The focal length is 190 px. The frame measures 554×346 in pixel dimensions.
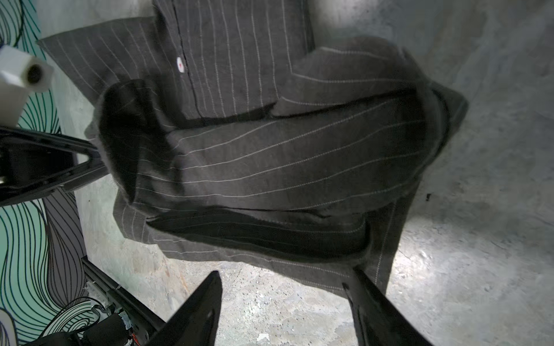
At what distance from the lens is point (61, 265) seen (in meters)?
0.546

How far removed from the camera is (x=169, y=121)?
196 millimetres

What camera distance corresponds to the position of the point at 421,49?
0.105 meters

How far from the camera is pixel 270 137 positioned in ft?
0.443

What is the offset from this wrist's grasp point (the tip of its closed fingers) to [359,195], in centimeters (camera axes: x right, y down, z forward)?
(4.8, -3.6, 2.7)

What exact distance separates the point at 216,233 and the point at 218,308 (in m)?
0.088

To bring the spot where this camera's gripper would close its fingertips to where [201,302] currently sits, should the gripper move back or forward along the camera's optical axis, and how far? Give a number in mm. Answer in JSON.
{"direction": "back", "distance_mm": 22}

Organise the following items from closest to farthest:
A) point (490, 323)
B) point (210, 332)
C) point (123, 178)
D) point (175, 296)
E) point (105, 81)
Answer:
point (210, 332), point (490, 323), point (123, 178), point (105, 81), point (175, 296)

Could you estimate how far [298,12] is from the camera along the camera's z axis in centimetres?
12.3

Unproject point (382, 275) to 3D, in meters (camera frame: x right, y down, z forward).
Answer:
(0.066, 0.066, 0.131)

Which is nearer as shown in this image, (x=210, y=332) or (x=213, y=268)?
(x=210, y=332)

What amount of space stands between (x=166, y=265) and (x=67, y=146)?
201 mm

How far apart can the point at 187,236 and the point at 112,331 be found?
0.386 metres

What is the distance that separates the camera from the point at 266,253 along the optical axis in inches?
5.91

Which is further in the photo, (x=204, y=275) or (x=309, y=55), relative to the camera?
(x=204, y=275)

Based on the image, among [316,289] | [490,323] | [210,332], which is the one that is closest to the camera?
[210,332]

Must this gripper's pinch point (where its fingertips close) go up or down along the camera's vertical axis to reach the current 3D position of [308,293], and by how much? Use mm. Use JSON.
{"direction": "down", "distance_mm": 49}

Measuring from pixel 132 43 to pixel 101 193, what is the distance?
0.359 metres

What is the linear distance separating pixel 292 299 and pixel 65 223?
722 millimetres

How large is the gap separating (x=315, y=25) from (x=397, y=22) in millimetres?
48

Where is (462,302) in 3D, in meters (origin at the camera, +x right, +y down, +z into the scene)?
(0.103, 0.072, 0.112)

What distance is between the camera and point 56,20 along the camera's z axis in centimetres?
39.0

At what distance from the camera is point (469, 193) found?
104mm

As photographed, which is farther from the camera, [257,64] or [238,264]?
[238,264]

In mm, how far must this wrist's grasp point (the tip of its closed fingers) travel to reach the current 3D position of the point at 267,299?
125

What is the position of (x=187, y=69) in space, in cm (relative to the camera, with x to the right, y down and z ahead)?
(-8.6, -8.4, 17.3)

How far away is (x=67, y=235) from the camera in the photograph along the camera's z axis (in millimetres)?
550
